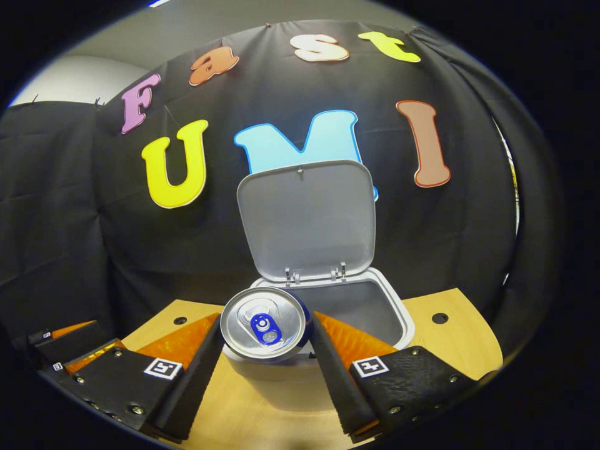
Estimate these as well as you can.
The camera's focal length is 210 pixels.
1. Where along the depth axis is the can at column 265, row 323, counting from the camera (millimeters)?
The can at column 265, row 323 sits about 113 mm away.
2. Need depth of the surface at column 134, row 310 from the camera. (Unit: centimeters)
The depth is 63.3 cm.
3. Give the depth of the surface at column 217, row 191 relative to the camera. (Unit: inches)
Depth: 20.4 in.
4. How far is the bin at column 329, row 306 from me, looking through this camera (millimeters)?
319 mm or so.
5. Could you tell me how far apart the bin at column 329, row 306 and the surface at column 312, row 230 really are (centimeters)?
That's roughly 15.7 cm.
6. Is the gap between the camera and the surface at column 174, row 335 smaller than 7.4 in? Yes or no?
yes
